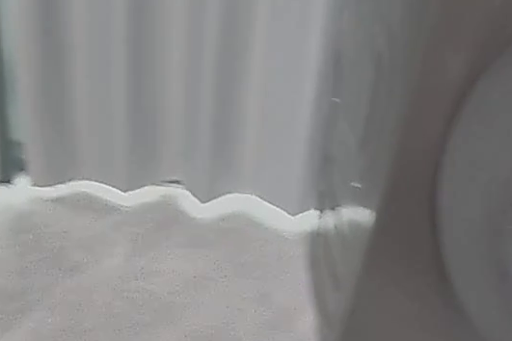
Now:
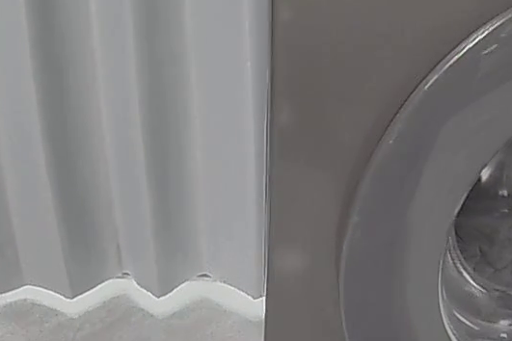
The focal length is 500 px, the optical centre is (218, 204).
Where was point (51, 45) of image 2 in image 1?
out of view
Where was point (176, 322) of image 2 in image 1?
[223, 223]
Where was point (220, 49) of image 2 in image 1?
out of view
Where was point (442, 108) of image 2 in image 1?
out of view
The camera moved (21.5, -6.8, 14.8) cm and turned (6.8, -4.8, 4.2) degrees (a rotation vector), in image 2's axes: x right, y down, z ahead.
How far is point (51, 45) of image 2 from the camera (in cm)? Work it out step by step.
Match in image 1: out of view, so can't triangulate
Depth by eye ≈ 91.2 cm
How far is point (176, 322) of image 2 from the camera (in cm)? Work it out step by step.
Match in image 1: (223, 223)
Lens distortion: small
Corrected for the turn = (223, 223) rotated by (-6.8, 4.8, -4.2) degrees = (269, 281)
Shift in x = 269 - 176 = 93 px
Pixels from centre = 269 - 218 = 51 px
Depth = (focal length * move right - pixels from centre * move ahead) / shift = (500 * 21.5 - 51 * 14.8) / 93 = (10750 - 754.8) / 93 = 9995.2 / 93 = 107.5 cm
